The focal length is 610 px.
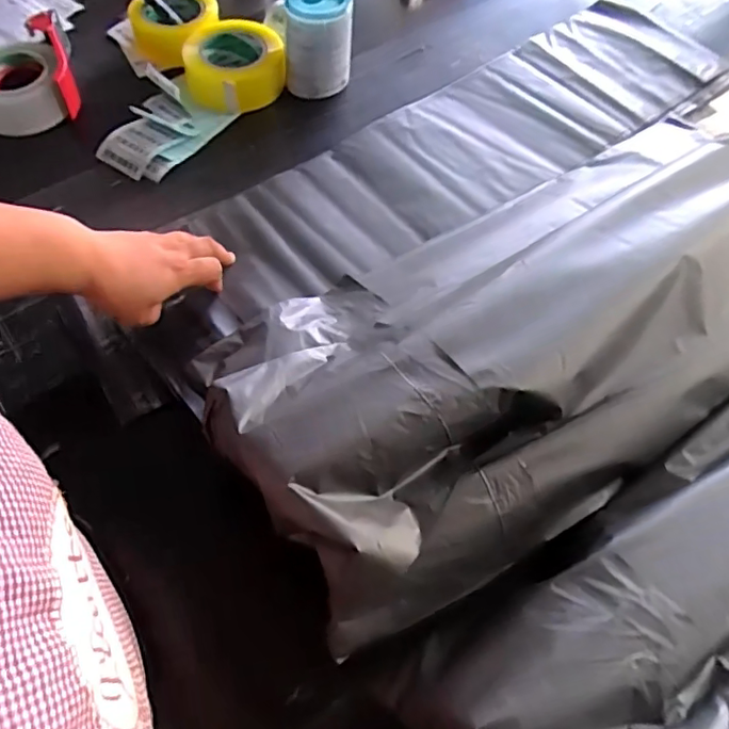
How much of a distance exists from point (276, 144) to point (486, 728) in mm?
626

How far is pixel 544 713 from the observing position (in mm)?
365

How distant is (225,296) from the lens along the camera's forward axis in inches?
23.72

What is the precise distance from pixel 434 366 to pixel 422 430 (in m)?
0.050

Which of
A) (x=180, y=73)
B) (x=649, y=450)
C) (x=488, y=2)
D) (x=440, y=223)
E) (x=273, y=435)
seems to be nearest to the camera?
(x=273, y=435)

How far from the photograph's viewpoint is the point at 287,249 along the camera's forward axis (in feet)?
2.036

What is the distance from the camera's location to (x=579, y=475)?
1.594 ft

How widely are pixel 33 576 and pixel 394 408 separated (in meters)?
0.236

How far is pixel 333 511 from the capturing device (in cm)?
39.4

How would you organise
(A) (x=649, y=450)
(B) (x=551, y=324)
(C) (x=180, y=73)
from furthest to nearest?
1. (C) (x=180, y=73)
2. (A) (x=649, y=450)
3. (B) (x=551, y=324)

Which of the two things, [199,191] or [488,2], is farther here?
[488,2]

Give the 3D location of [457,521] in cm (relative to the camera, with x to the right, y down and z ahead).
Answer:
(6.6, 11.2, 44.4)

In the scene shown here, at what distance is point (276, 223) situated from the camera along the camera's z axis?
2.124 feet

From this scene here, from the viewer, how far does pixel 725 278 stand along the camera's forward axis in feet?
1.693

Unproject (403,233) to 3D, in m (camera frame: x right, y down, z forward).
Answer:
(0.039, -0.137, 0.643)

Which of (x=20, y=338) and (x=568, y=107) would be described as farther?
(x=568, y=107)

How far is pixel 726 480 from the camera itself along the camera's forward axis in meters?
0.466

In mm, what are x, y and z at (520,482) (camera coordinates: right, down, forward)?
(113, 86, 458)

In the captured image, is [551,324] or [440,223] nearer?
[551,324]

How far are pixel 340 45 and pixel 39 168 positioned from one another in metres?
0.400

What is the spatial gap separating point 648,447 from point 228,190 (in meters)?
0.489

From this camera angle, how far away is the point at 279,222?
25.57 inches

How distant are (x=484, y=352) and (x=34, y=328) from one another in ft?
1.432
